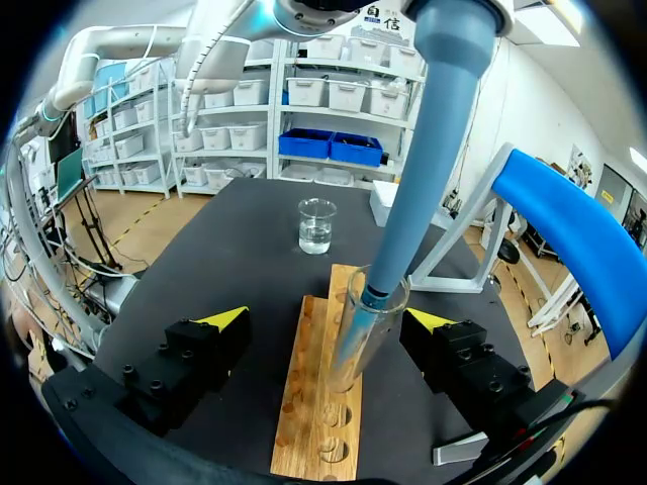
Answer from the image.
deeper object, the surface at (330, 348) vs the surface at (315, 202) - the surface at (315, 202)
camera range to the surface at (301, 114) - 1.969 m
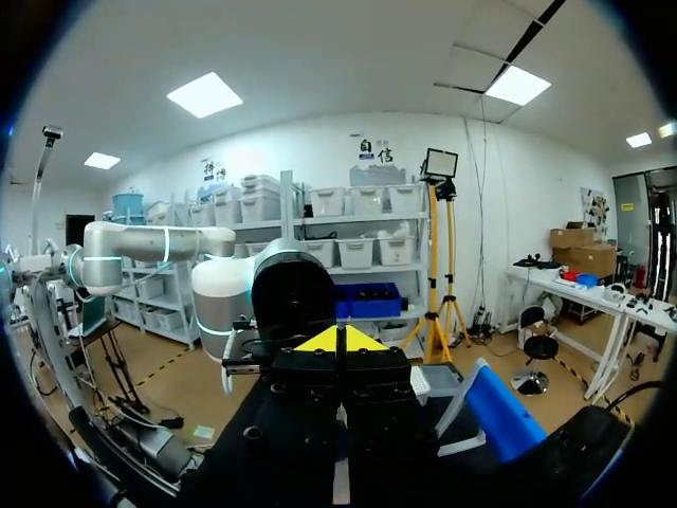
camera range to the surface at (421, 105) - 2.014 m
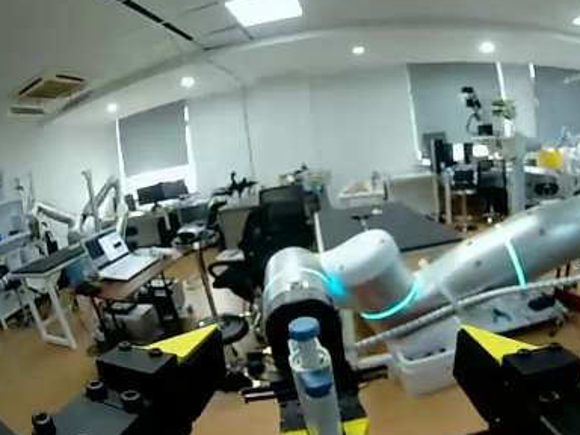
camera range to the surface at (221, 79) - 4.290 m
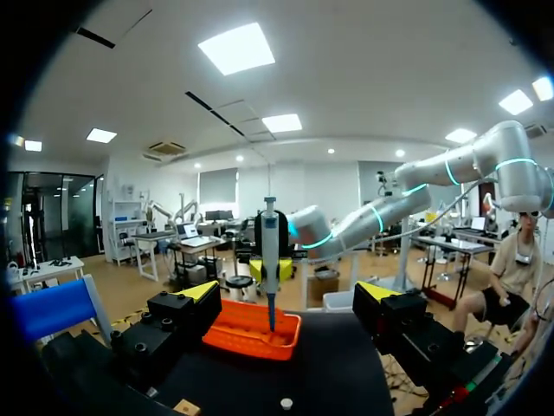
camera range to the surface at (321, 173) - 5.113 m
